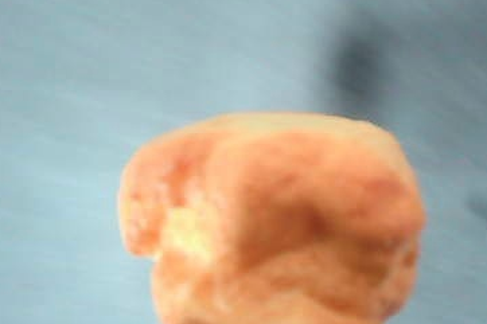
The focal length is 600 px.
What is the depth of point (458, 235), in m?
0.166
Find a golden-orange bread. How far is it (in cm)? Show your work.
Pixel: (280, 221)
Endpoints: (121, 232), (412, 284)
Size in the image = sqrt((412 - 121)^2 + (284 - 232)^2) = 296 px
Physical size: about 4.4 cm
Distance from the camera = focal length * physical size / size in the image = 600 * 4.4 / 296 = 8.9 cm
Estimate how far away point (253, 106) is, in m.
0.179
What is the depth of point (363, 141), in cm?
8.6
